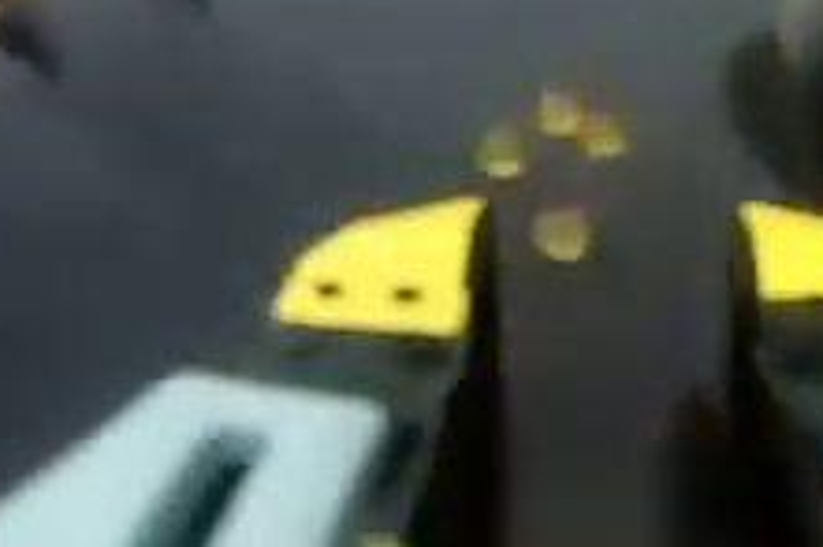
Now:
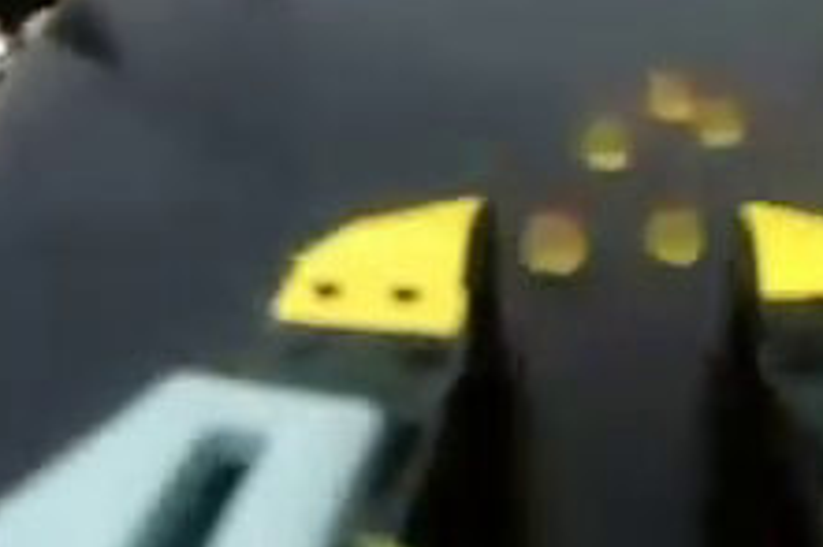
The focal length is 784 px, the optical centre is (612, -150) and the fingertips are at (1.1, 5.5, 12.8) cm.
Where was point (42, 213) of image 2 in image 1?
out of view
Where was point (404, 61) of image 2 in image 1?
[321, 75]
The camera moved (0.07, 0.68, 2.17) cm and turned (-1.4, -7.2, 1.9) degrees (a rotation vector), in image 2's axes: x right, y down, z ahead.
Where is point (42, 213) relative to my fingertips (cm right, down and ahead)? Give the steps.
In image 1: out of view, so can't triangulate
Depth ~ 14.4 cm
Right of the camera ~ -14.5 cm
Down from the camera ~ 9.3 cm
From the fingertips = (right, down, depth) - fingertips = (-14.5, 9.3, 14.4) - (1.1, 5.5, 12.8) = (-15.6, 3.8, 1.6) cm
If I closed now, would that point be between the fingertips? no
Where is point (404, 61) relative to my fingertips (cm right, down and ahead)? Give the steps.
In image 1: (321, 75)
Lens distortion: too large to triangulate
Depth ~ 24.8 cm
Right of the camera ~ -6.9 cm
Down from the camera ~ 7.0 cm
From the fingertips = (right, down, depth) - fingertips = (-6.9, 7.0, 24.8) - (1.1, 5.5, 12.8) = (-8.0, 1.5, 12.0) cm
If I closed now, would that point be between the fingertips? no
